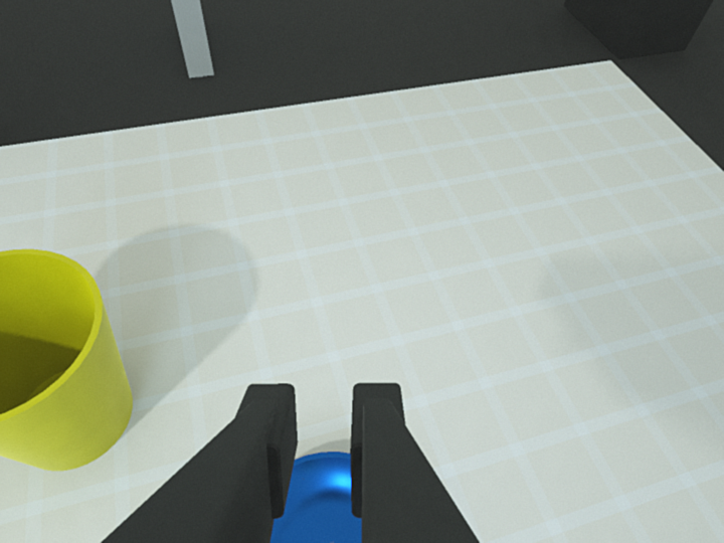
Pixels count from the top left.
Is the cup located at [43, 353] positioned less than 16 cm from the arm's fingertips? Nope.
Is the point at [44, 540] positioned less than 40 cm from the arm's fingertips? Yep.
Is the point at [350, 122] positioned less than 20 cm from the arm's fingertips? Nope.
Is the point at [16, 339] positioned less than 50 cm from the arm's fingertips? Yep.
